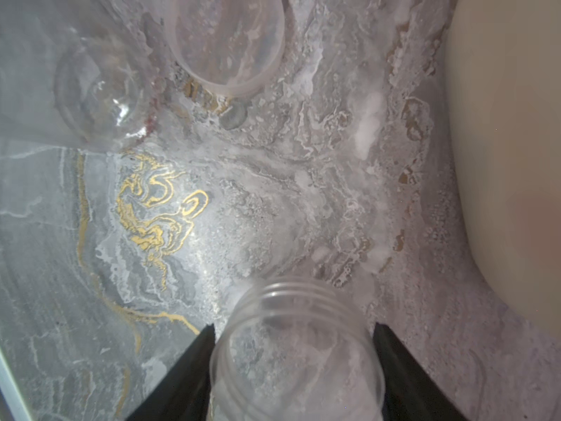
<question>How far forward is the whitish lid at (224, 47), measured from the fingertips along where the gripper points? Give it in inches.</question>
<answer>3.0 inches more.</answer>
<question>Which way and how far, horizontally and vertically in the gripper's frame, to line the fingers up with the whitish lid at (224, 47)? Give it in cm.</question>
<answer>Move 3.5 centimetres to the left and 10.2 centimetres up.</answer>
